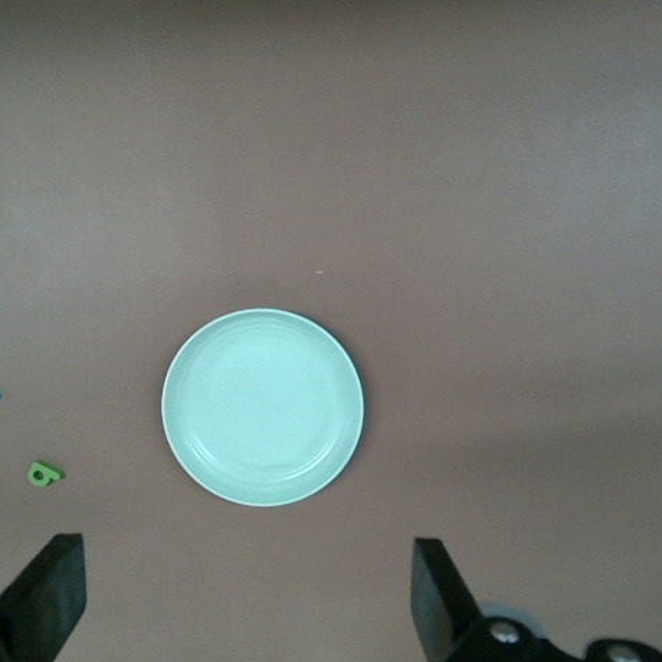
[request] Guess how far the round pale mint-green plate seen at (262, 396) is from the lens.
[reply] 56.7 centimetres.
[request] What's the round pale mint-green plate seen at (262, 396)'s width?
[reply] 19.8 centimetres.
